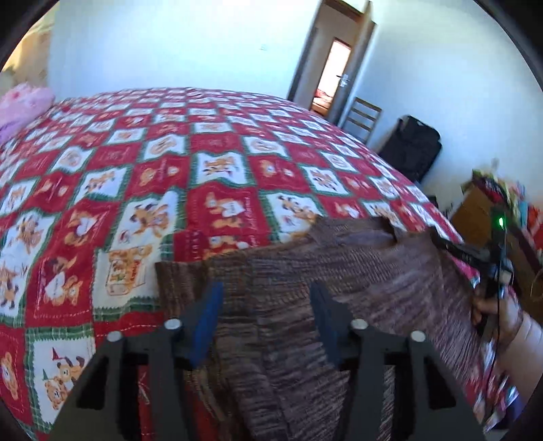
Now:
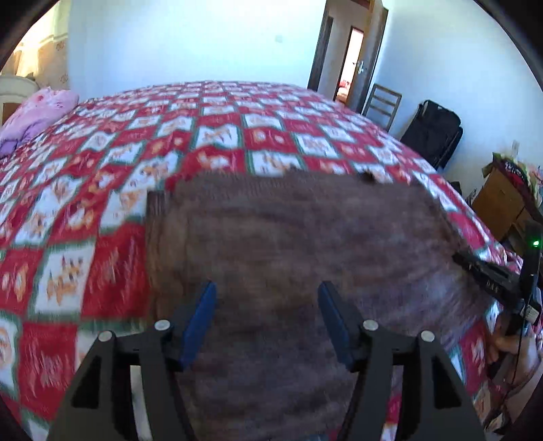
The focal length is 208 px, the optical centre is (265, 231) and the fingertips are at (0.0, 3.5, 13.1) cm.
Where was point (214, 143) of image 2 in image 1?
[221, 179]
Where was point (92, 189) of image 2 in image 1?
[69, 240]
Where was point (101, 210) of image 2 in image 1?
[88, 279]
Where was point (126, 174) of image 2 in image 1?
[111, 218]
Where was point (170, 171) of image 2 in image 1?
[171, 220]
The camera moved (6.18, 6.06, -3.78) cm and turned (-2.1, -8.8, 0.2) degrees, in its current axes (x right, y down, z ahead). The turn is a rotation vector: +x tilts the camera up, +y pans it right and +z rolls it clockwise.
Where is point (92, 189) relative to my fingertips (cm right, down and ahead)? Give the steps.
Match in image 1: (69, 240)
Lens distortion: too large to triangulate
Estimated depth ≈ 20.8 cm
Right of the camera ≈ -23.8 cm
Down from the camera ≈ -5.7 cm
Offset = (right, down, depth) − fingertips = (-23.8, -5.7, 20.8) − (0.0, 3.5, 13.1) = (-23.8, -9.2, 7.7) cm
If I closed now, would that point be between the fingertips? no
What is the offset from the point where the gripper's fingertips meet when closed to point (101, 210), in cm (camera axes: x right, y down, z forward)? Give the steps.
Match in image 1: (88, 279)
Lens distortion: too large to triangulate
Estimated depth ≈ 18.7 cm
Right of the camera ≈ -19.3 cm
Down from the camera ≈ -2.4 cm
Offset = (right, down, depth) − fingertips = (-19.3, -2.4, 18.7) − (0.0, 3.5, 13.1) = (-19.3, -5.9, 5.6) cm
If I closed now, would that point be between the fingertips? no
